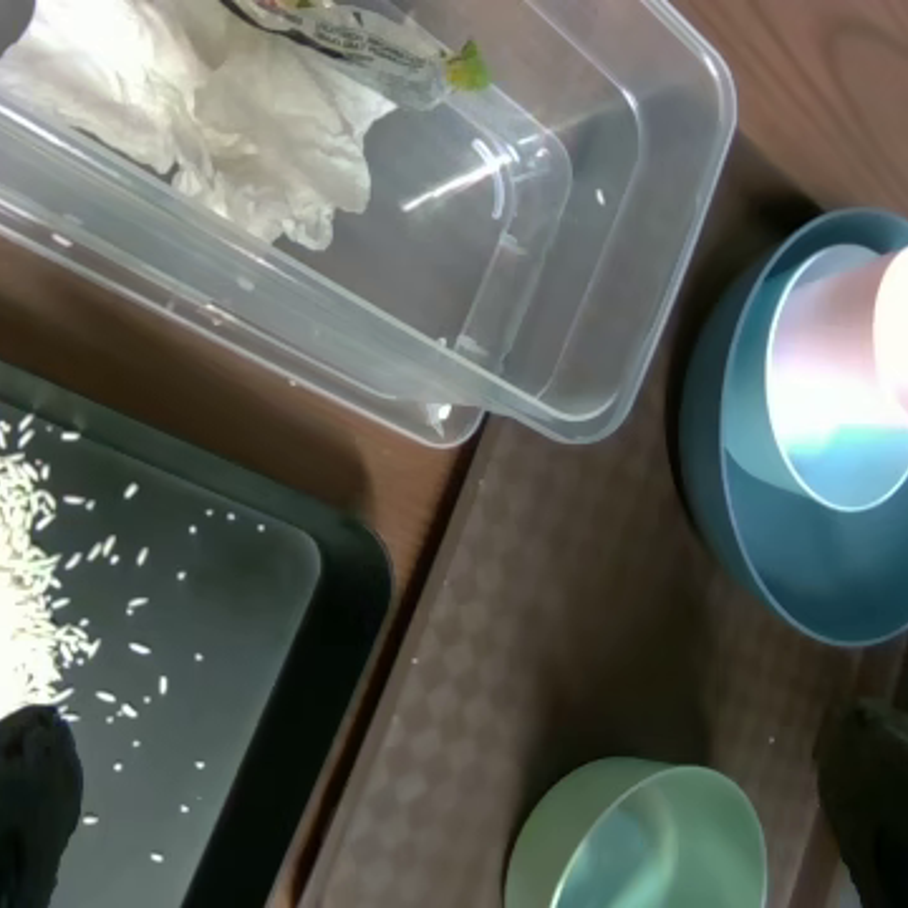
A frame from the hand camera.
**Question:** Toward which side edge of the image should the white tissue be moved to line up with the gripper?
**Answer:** right

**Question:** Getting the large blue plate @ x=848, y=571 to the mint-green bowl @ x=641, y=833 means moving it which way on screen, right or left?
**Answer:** left

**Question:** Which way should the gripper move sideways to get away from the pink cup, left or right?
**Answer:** left

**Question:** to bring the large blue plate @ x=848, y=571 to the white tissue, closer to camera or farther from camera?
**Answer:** closer

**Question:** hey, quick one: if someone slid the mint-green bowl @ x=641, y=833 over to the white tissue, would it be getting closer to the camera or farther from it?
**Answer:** closer

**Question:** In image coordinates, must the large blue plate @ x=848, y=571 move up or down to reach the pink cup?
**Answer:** up

